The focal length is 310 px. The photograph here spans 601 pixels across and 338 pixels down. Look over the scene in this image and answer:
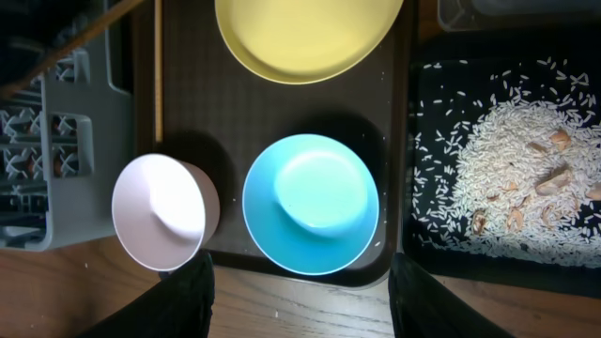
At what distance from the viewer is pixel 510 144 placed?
9.78 inches

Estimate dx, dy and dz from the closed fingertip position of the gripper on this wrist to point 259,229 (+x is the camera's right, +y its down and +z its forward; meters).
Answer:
(-0.035, 0.023, 0.190)

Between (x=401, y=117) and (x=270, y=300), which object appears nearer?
(x=401, y=117)

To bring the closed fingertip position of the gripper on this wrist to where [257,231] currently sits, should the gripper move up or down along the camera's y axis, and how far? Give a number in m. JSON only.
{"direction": "down", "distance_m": 0.024}

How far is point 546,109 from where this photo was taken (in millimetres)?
240

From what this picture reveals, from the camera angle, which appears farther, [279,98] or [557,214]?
[279,98]

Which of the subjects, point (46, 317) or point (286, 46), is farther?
point (46, 317)

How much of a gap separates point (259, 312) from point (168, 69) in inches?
11.53

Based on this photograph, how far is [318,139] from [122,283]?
0.328 metres

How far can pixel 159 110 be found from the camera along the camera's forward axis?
1.164ft

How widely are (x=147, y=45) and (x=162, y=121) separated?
9.1 centimetres

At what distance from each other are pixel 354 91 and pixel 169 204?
24.5 centimetres

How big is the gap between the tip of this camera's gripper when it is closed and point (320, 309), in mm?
245

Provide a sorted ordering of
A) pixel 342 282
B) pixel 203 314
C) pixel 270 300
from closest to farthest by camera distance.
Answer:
1. pixel 203 314
2. pixel 342 282
3. pixel 270 300

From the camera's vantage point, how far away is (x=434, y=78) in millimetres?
267

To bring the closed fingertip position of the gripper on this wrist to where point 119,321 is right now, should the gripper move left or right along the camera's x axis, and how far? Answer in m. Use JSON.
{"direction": "left", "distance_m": 0.035}

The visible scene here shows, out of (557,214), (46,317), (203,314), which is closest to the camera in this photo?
(203,314)

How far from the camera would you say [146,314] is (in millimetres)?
64

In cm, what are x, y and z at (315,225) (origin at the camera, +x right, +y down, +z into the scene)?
(1.7, 5.7, 30.1)

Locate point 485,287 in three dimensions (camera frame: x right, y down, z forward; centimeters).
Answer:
(16.4, 10.5, 26.3)

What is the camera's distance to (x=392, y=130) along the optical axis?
27.8 cm

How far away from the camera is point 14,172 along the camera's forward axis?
1.371ft

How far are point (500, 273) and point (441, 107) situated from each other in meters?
0.147

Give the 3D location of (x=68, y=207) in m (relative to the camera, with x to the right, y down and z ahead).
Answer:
(-0.229, 0.039, 0.300)

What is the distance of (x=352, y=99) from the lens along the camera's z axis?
288mm

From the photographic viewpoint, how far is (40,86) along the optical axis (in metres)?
0.291

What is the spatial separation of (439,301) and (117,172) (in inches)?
14.66
